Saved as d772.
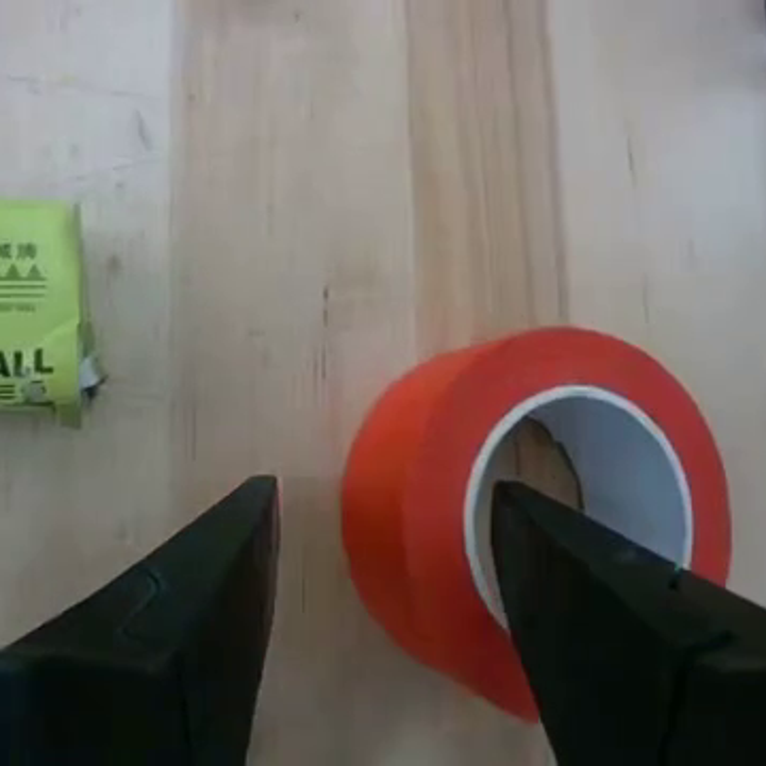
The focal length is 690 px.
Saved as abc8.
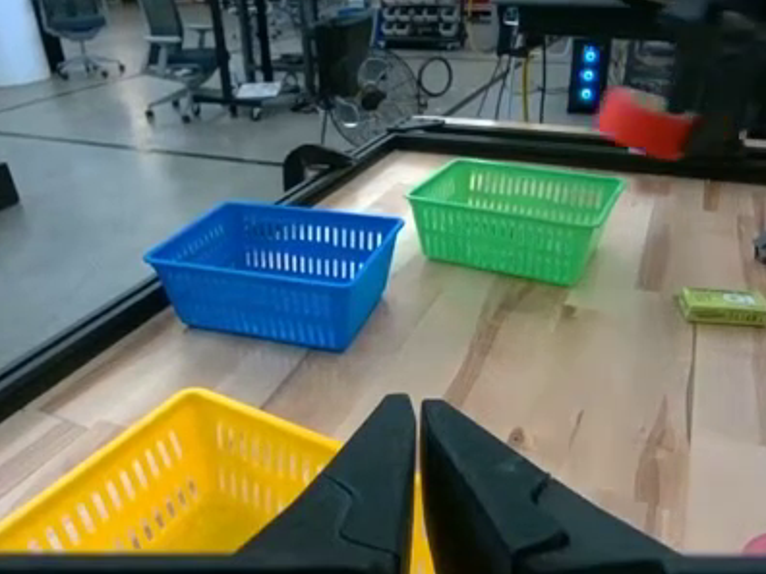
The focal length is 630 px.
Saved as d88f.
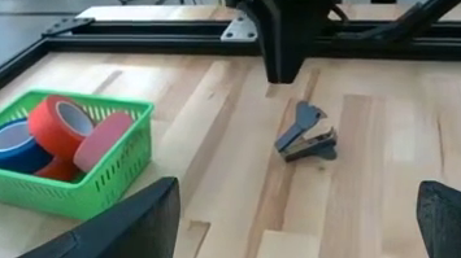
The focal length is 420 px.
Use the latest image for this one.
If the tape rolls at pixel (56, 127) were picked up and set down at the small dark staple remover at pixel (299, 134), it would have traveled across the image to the right.
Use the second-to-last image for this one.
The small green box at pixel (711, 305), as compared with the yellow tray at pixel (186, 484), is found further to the right in the image.
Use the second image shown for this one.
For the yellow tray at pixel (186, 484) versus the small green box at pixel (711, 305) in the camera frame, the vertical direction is down.
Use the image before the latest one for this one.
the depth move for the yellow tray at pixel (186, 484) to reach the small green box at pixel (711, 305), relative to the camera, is farther
